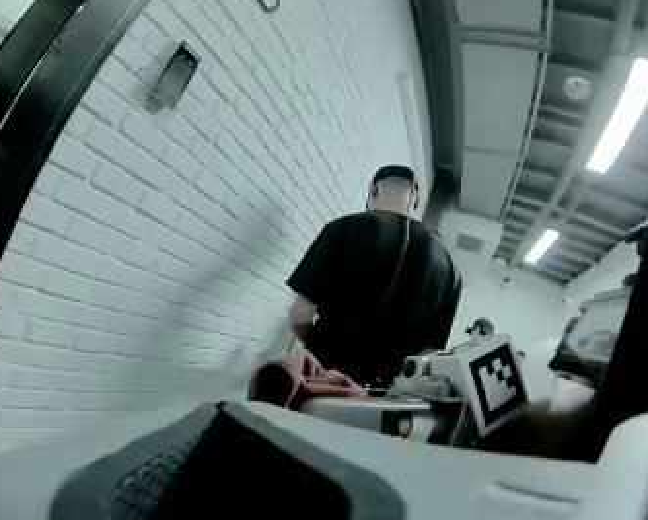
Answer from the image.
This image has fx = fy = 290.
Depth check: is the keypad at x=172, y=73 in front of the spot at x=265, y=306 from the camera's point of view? Yes.
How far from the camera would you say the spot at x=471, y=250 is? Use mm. Somewhere near 4125 millimetres.
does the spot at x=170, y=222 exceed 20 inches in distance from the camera Yes.
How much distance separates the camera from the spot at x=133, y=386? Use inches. I'd say 27.0 inches.
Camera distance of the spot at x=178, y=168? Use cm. About 64.3 centimetres.
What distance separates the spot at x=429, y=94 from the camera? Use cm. About 294.0 centimetres.
